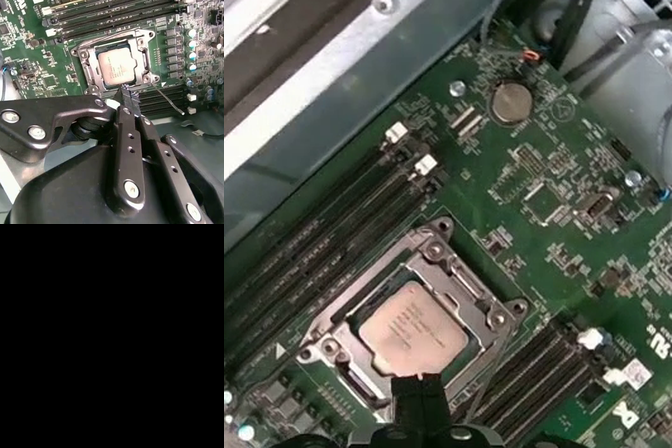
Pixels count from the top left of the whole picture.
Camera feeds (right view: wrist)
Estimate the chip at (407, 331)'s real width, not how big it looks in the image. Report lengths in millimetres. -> About 44mm.
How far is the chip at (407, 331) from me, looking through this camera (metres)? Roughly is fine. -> About 0.24m.
